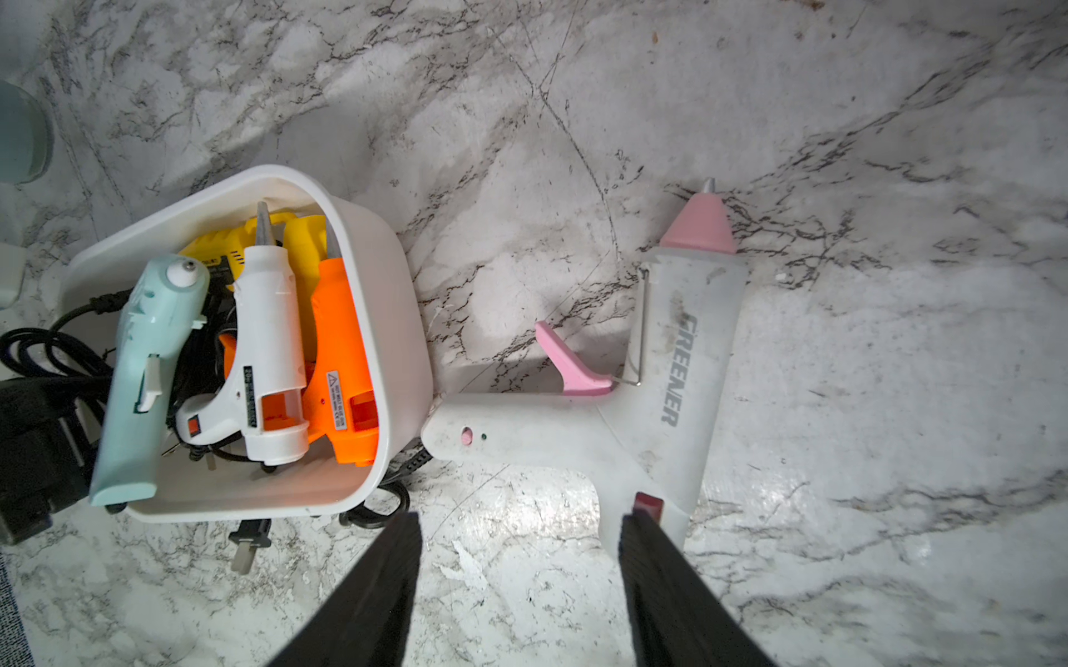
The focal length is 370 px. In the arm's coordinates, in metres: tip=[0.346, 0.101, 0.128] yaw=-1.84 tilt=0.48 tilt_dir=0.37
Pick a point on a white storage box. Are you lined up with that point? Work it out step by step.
White storage box: at (398, 323)
Going straight down, the gripper lands at: (577, 425)
Gap right in the picture ≈ -0.092 m
Gap up in the picture ≈ 0.042 m
Picture right, in the arm's axes = (cos(yaw), sin(yaw)) = (cos(-1.84), sin(-1.84)) = (-0.266, -0.964)
Picture up, in the arm's axes = (-sin(yaw), cos(yaw)) = (0.964, -0.266)
Move = gap right × picture right + gap up × picture up = -0.092 × (-0.266, -0.964) + 0.042 × (0.964, -0.266) = (0.065, 0.078) m
New position = tip + move = (0.346, 0.101) + (0.065, 0.078) = (0.411, 0.179) m
Length of the move = √(0.065² + 0.078²) = 0.102 m
Lined up (within 0.02 m)? 0.102 ≥ 0.02, so no
